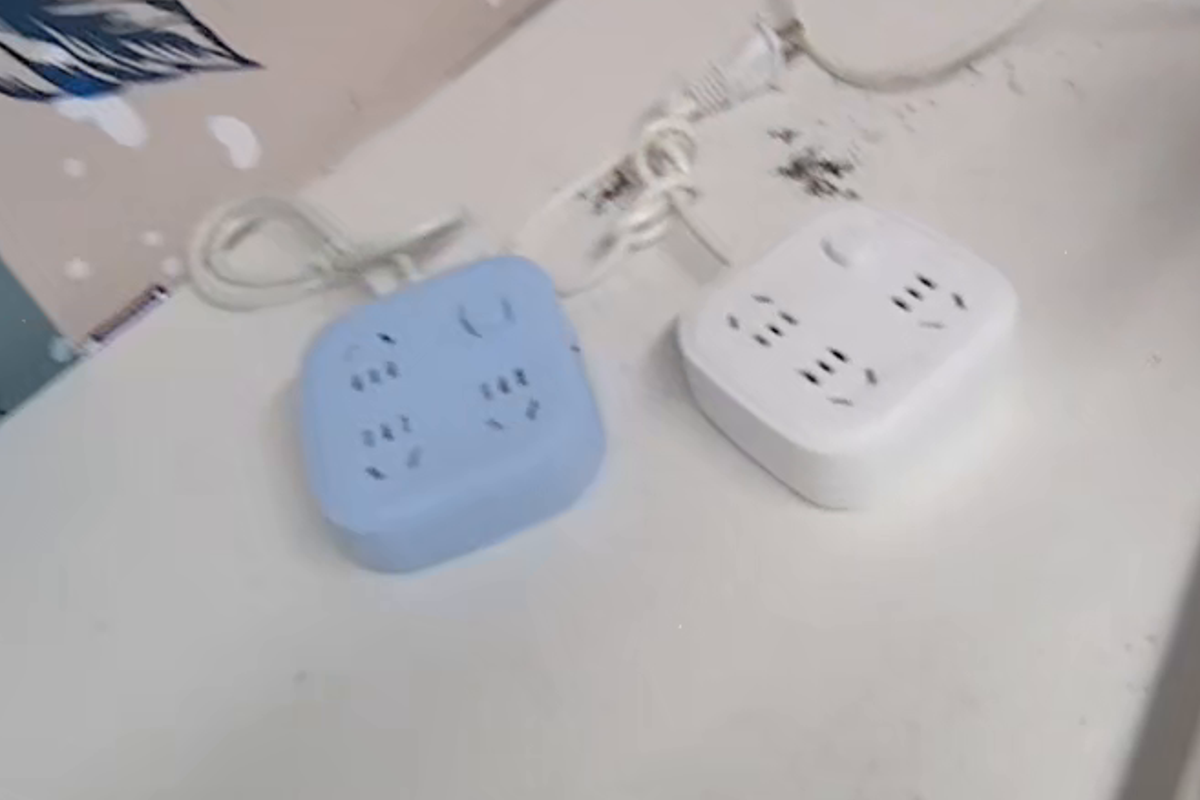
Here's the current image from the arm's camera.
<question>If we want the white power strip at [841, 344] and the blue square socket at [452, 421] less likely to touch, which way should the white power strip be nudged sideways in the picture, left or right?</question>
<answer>right</answer>
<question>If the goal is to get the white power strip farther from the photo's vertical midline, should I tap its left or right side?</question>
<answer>left</answer>
